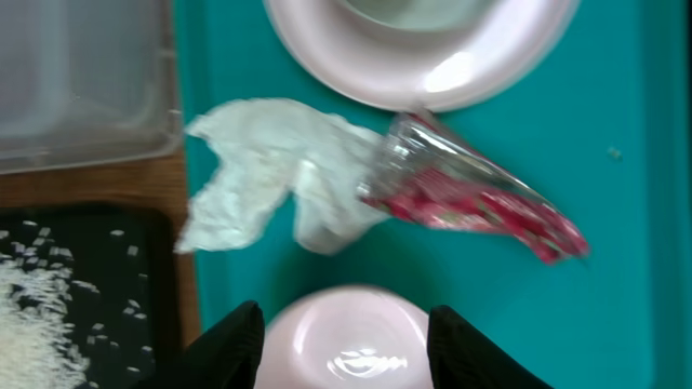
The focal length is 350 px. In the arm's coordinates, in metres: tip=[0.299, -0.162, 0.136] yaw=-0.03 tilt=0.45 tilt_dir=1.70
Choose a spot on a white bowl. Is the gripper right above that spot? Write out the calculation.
White bowl: pixel (344, 340)
Spot straight below the gripper: (361, 243)
Error right in the picture ≈ -0.010 m
Error up in the picture ≈ -0.066 m
Picture right, in the arm's axes = (cos(yaw), sin(yaw)) = (cos(-0.03), sin(-0.03)) = (1.000, -0.030)
Picture up, in the arm's axes = (-sin(yaw), cos(yaw)) = (0.030, 1.000)
Move = error right × picture right + error up × picture up = -0.010 × (1.000, -0.030) + (-0.066) × (0.030, 1.000) = (-0.012, -0.066) m
Goal = tip + move = (0.299, -0.162) + (-0.012, -0.066) = (0.287, -0.228) m
Distance to move = √((-0.012)² + (-0.066)²) = 0.067 m
Lined up (within 0.02 m)? 0.067 ≥ 0.02, so no
